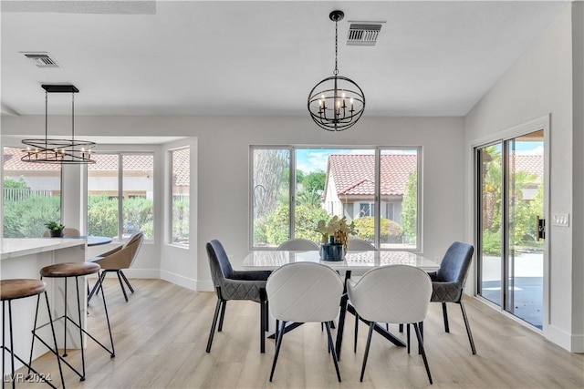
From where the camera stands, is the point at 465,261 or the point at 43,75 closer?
the point at 465,261

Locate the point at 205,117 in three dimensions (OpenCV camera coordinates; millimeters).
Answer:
(-1174, -1056, 4926)

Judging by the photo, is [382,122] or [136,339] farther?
[382,122]

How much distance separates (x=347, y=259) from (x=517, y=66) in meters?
2.71

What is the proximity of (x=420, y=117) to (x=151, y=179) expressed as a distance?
13.5 feet

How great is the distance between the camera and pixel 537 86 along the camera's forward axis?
345 centimetres

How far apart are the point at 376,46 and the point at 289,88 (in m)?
1.15

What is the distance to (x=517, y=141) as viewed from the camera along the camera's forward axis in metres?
3.85

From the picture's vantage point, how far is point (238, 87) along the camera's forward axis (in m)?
4.21

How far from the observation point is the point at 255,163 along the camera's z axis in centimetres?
502

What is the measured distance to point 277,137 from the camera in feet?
16.2

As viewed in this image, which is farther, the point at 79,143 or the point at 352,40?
the point at 79,143

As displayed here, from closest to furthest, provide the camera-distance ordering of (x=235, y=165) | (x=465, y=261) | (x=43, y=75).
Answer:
(x=465, y=261) → (x=43, y=75) → (x=235, y=165)

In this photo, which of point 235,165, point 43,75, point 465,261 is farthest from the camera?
point 235,165

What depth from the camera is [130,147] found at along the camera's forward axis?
5684mm

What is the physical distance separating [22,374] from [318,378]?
2.03 m

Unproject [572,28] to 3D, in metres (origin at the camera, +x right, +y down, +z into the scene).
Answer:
(2.31, -1.37, 2.98)

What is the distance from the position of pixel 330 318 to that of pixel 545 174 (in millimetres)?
2474

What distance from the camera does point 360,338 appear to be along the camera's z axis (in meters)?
3.24

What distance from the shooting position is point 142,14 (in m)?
3.02

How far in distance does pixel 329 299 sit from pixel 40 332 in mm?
2271

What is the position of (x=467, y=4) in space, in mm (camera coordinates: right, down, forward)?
(1437, -1560, 2959)

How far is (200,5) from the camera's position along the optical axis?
2930mm
